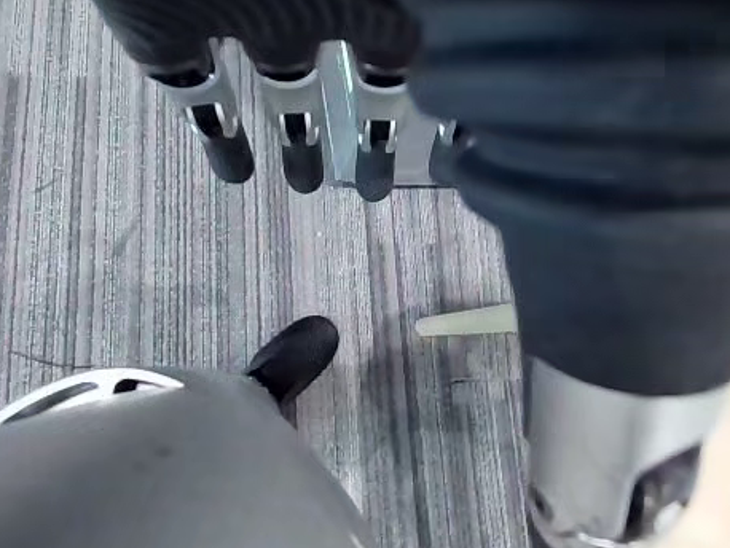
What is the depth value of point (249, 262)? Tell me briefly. 58.3 cm, roughly.
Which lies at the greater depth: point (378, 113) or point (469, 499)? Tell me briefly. Point (469, 499).
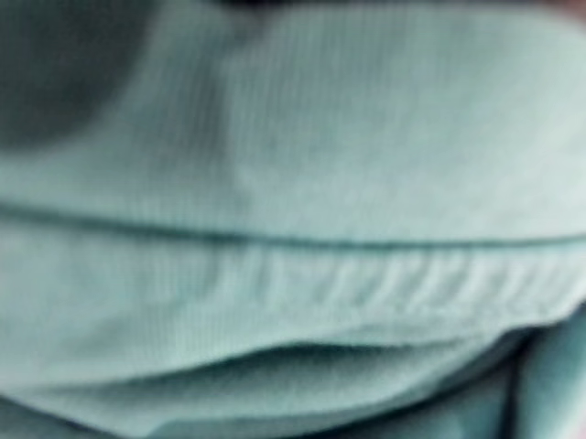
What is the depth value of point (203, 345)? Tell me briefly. 6.3 cm, roughly.
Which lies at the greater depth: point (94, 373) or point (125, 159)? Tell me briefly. Point (94, 373).
